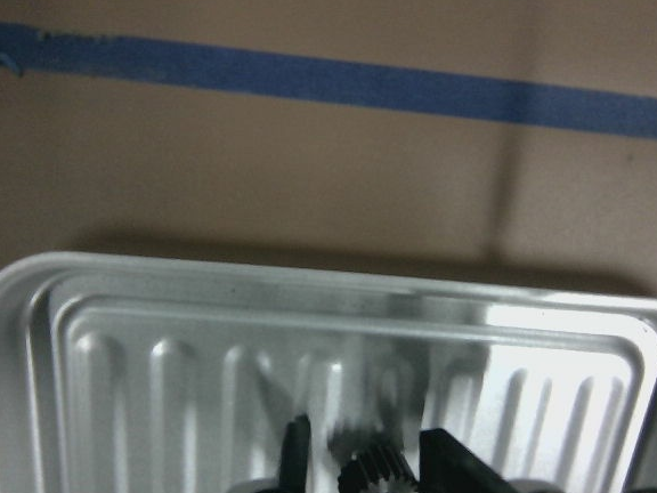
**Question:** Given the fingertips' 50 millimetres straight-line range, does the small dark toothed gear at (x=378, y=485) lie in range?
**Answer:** Yes.

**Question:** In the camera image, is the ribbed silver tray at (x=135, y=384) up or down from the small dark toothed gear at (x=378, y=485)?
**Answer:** Up.

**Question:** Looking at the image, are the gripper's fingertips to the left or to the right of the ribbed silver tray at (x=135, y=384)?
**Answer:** Right.

